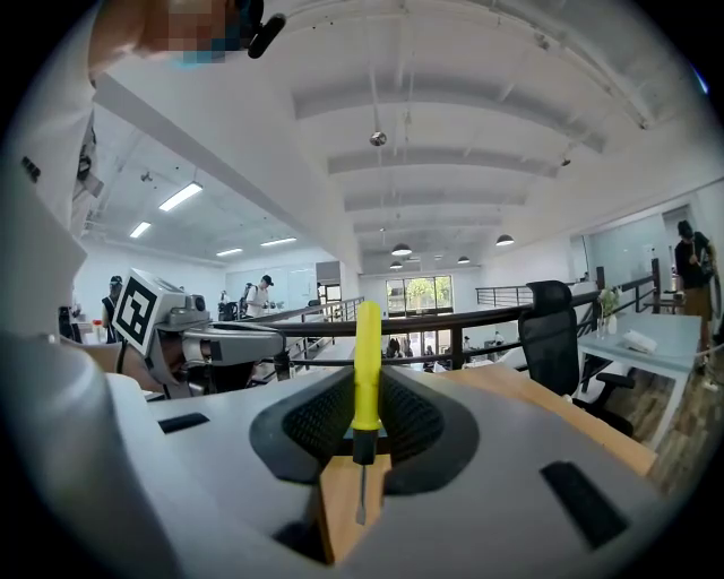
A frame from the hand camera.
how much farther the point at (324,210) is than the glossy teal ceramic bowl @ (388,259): no glossy teal ceramic bowl in this image
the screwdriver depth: 0.11 m
